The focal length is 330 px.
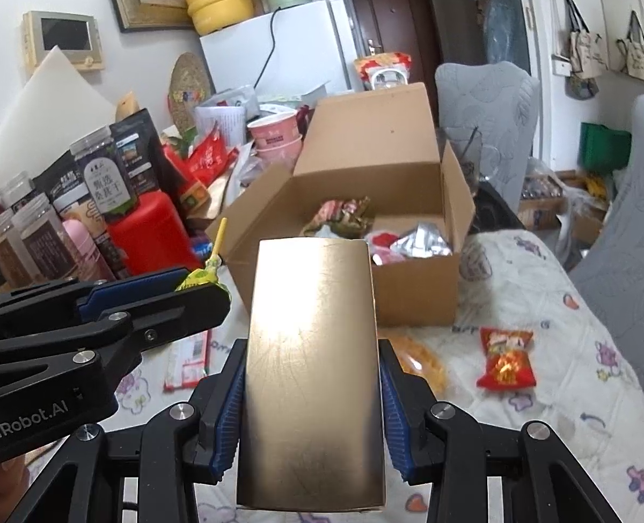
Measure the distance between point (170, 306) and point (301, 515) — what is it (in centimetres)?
19.3

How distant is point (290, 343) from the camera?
10.5cm

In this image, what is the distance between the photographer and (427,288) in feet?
0.944

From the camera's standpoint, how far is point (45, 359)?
6.5cm

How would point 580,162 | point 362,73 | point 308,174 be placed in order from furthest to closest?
point 580,162
point 362,73
point 308,174

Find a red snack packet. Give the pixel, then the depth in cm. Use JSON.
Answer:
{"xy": [505, 359], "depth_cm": 23.5}

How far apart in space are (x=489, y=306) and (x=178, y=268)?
297 millimetres

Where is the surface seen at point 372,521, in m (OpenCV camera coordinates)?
(0.037, 0.182, 0.178)

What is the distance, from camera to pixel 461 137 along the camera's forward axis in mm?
492

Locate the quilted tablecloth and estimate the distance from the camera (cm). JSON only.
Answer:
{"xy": [560, 409], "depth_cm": 20.0}

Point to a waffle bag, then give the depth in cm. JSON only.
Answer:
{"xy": [421, 361], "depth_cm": 24.9}

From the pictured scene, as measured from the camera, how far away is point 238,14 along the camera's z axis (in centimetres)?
84.1

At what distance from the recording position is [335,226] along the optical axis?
455 millimetres

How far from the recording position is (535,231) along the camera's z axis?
4.881 feet

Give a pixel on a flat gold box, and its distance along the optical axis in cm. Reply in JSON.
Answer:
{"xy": [313, 365], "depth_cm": 10.1}

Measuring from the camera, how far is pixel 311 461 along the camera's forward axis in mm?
83

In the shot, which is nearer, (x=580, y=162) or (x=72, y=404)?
(x=72, y=404)

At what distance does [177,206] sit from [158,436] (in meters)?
0.509

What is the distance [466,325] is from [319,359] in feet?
0.825

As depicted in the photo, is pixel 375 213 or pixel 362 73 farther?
pixel 362 73

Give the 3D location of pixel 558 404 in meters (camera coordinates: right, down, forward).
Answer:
(0.198, 0.119, 0.204)
